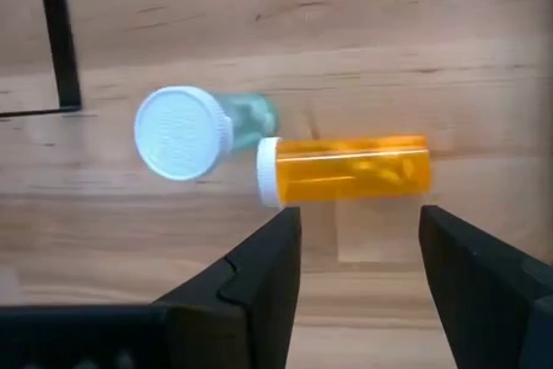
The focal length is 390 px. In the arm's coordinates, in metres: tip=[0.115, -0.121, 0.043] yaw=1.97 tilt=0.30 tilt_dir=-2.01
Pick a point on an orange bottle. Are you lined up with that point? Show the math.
Orange bottle: pixel (346, 169)
Going straight down, the gripper lands at: (379, 189)
Error right in the picture: about -0.013 m
Error up in the picture: about 0.008 m
Picture right, in the arm's axes = (cos(yaw), sin(yaw)) = (cos(1.97), sin(1.97)) = (-0.389, 0.921)
Picture up, in the arm's axes = (-sin(yaw), cos(yaw)) = (-0.921, -0.389)
Move = error right * picture right + error up * picture up = -0.013 * (-0.389, 0.921) + 0.008 * (-0.921, -0.389) = (-0.002, -0.015) m
Goal = tip + move = (0.115, -0.121) + (-0.002, -0.015) = (0.113, -0.136) m
Length of the move = sqrt((-0.002)^2 + (-0.015)^2) = 0.015 m
Lined up (within 0.02 m)? 0.015 < 0.02, so yes
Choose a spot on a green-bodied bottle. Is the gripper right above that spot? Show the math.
Green-bodied bottle: pixel (188, 129)
Going straight down, the gripper lands at: (379, 189)
Error right in the picture: about -0.049 m
Error up in the picture: about 0.025 m
Picture right, in the arm's axes = (cos(yaw), sin(yaw)) = (cos(1.97), sin(1.97)) = (-0.389, 0.921)
Picture up, in the arm's axes = (-sin(yaw), cos(yaw)) = (-0.921, -0.389)
Move = error right * picture right + error up * picture up = -0.049 * (-0.389, 0.921) + 0.025 * (-0.921, -0.389) = (-0.004, -0.055) m
Goal = tip + move = (0.115, -0.121) + (-0.004, -0.055) = (0.111, -0.176) m
Length of the move = sqrt((-0.004)^2 + (-0.055)^2) = 0.055 m
Lined up (within 0.02 m)? 0.055 >= 0.02, so no
